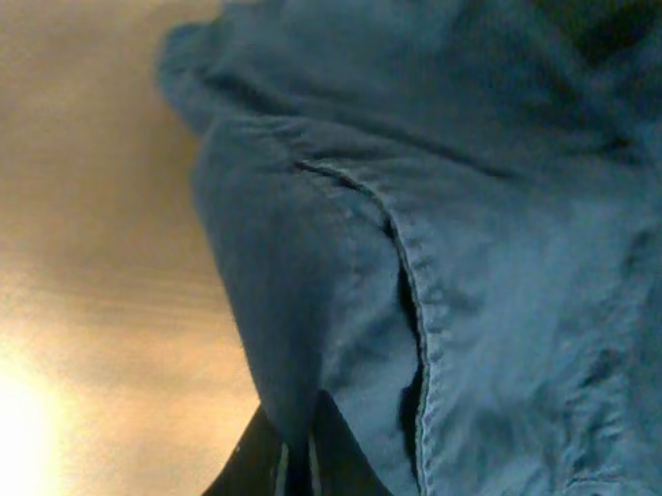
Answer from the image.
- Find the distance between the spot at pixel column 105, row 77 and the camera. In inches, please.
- 14.2 in
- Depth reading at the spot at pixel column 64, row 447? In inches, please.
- 13.5 in
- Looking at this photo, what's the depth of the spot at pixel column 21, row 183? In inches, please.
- 13.8 in
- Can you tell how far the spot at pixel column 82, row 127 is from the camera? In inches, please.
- 14.0 in
